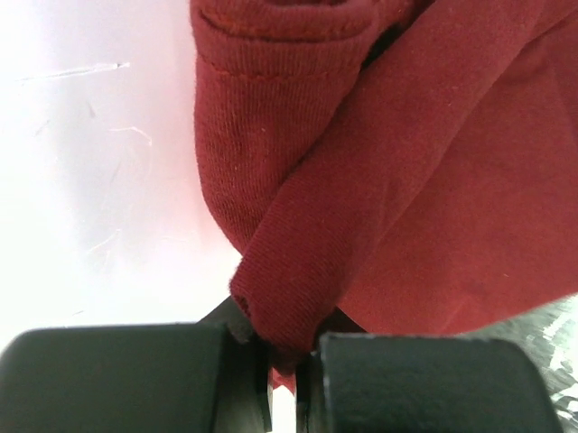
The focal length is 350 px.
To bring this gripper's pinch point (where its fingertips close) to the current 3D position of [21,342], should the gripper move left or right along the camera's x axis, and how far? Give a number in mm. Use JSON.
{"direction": "left", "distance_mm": 24}

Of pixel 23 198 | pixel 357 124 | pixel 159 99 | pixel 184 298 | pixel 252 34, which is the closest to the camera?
pixel 252 34

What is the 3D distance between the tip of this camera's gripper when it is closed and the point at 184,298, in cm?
14.5

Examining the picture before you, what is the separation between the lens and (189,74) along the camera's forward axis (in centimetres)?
23.1

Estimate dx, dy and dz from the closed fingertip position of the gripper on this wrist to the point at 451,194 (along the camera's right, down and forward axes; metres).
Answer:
(0.079, -0.031, 0.019)

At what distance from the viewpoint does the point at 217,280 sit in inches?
11.60

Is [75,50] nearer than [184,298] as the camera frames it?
Yes

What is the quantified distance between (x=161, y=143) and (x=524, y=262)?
22.2cm

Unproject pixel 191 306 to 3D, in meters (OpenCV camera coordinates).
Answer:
(-0.077, 0.067, 0.272)

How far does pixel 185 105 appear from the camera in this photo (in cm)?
23.3

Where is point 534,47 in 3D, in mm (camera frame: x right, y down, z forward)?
(111, -79, 159)

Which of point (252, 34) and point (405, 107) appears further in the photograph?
point (405, 107)

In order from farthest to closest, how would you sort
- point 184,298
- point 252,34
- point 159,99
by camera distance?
point 184,298 > point 159,99 > point 252,34

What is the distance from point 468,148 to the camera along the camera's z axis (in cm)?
16.3

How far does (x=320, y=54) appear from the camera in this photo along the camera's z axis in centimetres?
8.3

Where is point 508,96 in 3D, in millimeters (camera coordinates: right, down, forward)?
(101, -57, 161)

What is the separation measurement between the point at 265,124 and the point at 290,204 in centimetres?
2.1

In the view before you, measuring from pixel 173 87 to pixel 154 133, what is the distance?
0.033 metres

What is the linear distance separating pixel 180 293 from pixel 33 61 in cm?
16.7

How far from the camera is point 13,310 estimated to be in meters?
0.167

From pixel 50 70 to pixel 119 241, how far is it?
9.6cm

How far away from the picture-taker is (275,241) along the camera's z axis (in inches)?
3.34

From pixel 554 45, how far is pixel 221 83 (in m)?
0.168

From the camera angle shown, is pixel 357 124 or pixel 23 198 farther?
pixel 23 198

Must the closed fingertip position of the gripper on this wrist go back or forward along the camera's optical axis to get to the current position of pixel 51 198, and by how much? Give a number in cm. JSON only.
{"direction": "forward", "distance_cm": 2.4}

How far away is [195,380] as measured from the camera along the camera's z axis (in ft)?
0.102

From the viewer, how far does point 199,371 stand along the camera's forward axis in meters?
0.032
